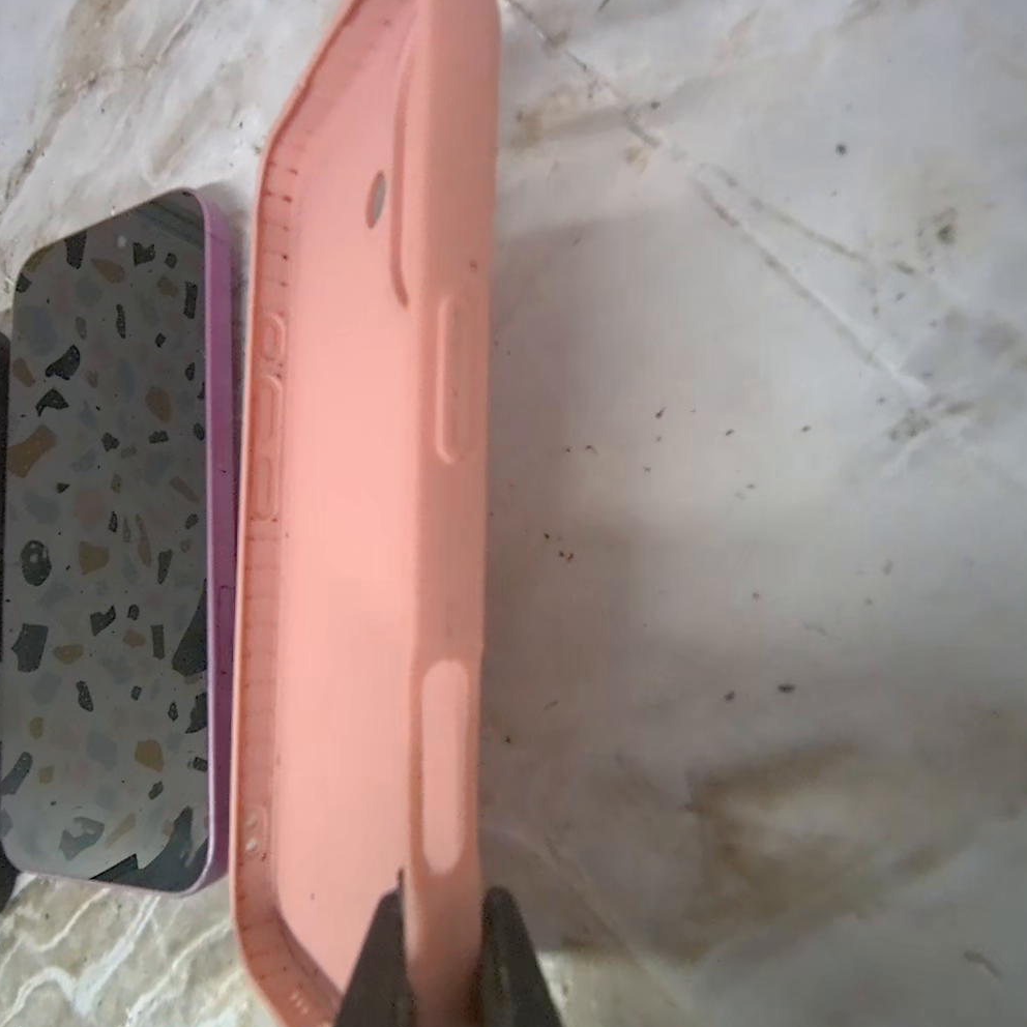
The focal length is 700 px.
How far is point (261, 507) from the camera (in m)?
0.14
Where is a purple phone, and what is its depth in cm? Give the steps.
Position in the image: (119, 417)
Edges: (111, 881), (128, 211)
Span in pixels = √((128 − 111)² + (881 − 211)²) = 670 px
True span ≈ 14.5 cm
Depth = focal length × true span / span in pixels = 700 × 14.5 / 670 = 15.1 cm
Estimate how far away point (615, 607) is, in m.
0.12
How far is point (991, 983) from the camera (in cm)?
9.2
